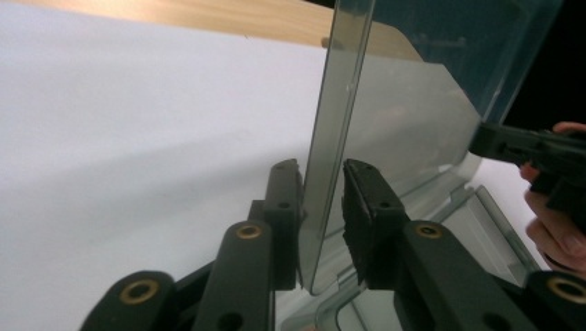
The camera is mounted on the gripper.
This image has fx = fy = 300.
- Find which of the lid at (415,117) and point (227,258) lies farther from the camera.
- Between the lid at (415,117) and point (227,258), the greater distance from the camera belongs to the lid at (415,117).
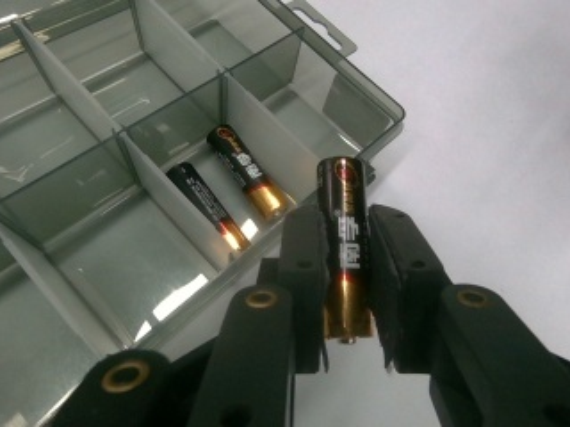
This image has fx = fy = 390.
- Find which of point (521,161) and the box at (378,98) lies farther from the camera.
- Between point (521,161) and the box at (378,98), the greater distance from the camera belongs to point (521,161).
